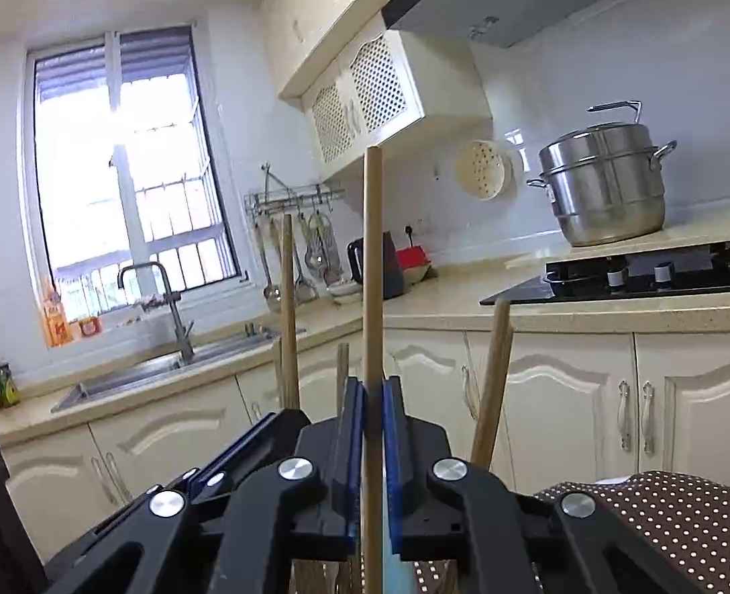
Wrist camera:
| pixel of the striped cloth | no striped cloth in this image |
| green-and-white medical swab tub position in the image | not in the image |
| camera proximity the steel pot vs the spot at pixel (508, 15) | the steel pot |
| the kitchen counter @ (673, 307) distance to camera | 49 centimeters |
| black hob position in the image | (673, 273) |
